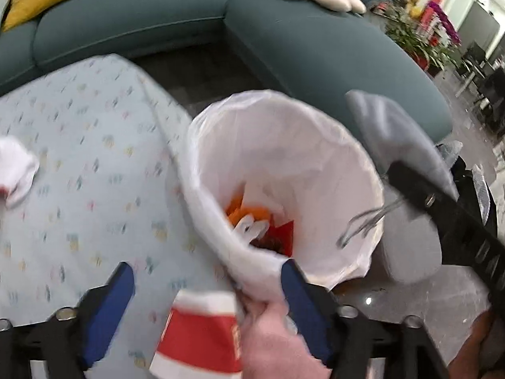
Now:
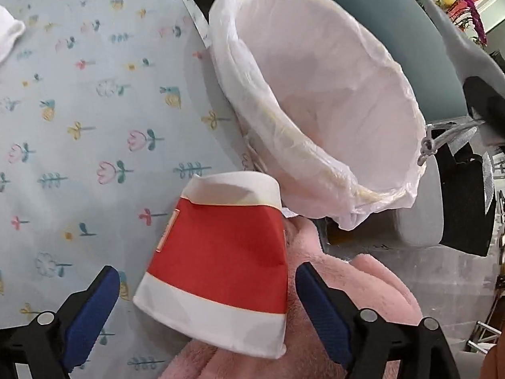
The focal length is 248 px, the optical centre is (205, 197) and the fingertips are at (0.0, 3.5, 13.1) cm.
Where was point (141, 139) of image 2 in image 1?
[142, 265]
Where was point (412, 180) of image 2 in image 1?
[365, 252]
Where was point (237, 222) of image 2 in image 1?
[206, 323]
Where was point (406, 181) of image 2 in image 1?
[359, 253]
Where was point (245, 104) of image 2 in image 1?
[209, 237]
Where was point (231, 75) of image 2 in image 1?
[197, 218]
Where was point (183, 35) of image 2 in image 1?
[163, 171]
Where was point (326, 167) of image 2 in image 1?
[270, 274]
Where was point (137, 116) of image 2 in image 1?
[137, 248]
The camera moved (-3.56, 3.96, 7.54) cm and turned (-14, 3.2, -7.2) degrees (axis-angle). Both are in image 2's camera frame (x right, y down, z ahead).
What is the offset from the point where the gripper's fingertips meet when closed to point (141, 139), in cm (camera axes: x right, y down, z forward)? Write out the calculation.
Same point in image 1: (142, 265)
Lens distortion: too large to triangulate
Depth by eye ≈ 15.9 cm
Right of the camera ≈ -4.3 cm
Down from the camera ≈ -3.9 cm
Offset = (right, down, depth) − fingertips = (-4.3, -3.9, 15.9) − (0.0, 3.5, 13.1) = (-4.3, -7.4, 2.8) cm
If I closed now, would that point be between the fingertips? no
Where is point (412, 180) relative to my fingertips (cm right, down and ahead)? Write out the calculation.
Same point in image 1: (365, 252)
Lens distortion: too large to triangulate
Depth by eye ≈ 16.8 cm
Right of the camera ≈ 19.0 cm
Down from the camera ≈ -1.5 cm
Offset = (right, down, depth) − fingertips = (19.0, -1.5, 16.8) − (0.0, 3.5, 13.1) = (19.0, -5.0, 3.7) cm
If I closed now, would that point be between the fingertips? no
